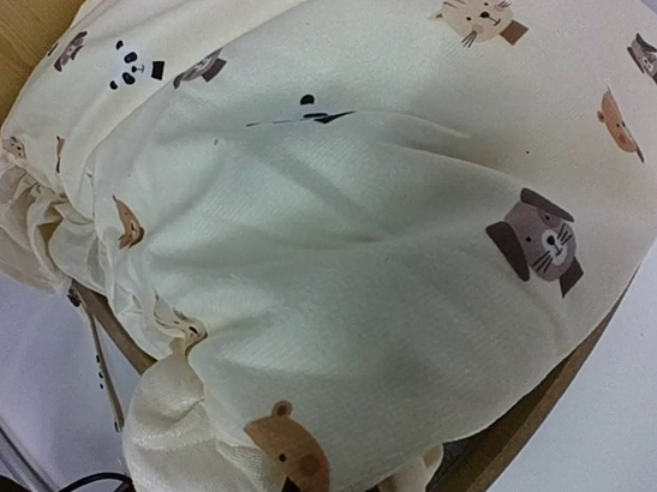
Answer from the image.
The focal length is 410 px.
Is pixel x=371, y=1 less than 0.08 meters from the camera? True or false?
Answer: False
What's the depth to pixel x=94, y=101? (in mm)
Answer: I'd estimate 210 millimeters.
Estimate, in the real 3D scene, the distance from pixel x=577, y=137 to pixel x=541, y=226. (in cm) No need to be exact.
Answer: Around 5 centimeters.
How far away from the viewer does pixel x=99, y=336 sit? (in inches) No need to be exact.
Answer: I'd say 14 inches.
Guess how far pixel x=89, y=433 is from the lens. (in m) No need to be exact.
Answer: I'd say 0.32 meters.
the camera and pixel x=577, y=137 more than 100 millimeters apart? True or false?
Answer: True
